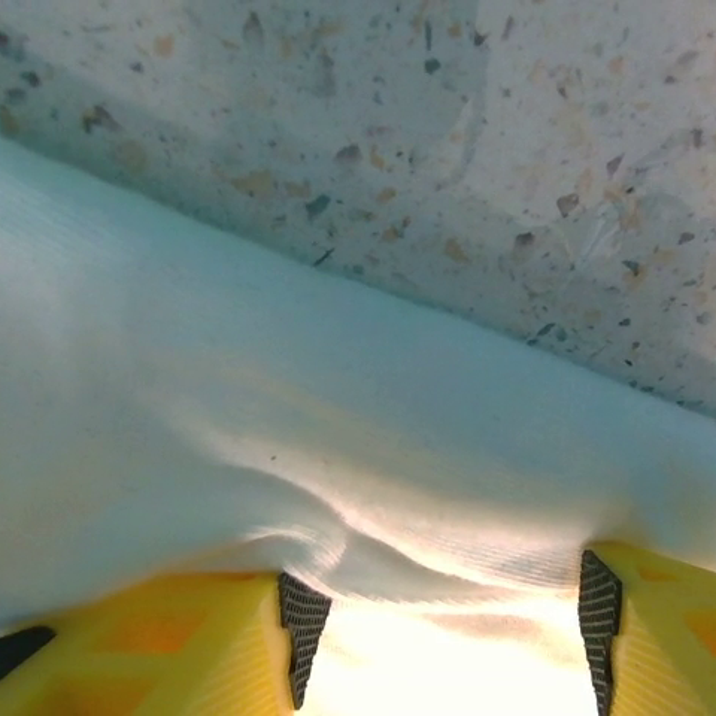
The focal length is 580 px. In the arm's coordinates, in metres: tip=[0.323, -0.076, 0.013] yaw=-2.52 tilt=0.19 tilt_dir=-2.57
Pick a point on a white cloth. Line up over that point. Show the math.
White cloth: pixel (334, 433)
Spot straight below the gripper: (444, 570)
Error right in the picture ≈ -0.015 m
Error up in the picture ≈ 0.027 m
Picture right, in the arm's axes = (cos(yaw), sin(yaw)) = (cos(-2.52), sin(-2.52)) = (-0.813, -0.582)
Picture up, in the arm's axes = (-sin(yaw), cos(yaw)) = (0.582, -0.813)
Move = error right · picture right + error up · picture up = -0.015 · (-0.813, -0.582) + 0.027 · (0.582, -0.813) = (0.028, -0.013) m
Goal = tip + move = (0.323, -0.076) + (0.028, -0.013) = (0.351, -0.089) m
Distance to move = √(0.028² + (-0.013)²) = 0.031 m
Already lined up (within 0.02 m)? 0.031 ≥ 0.02, so no
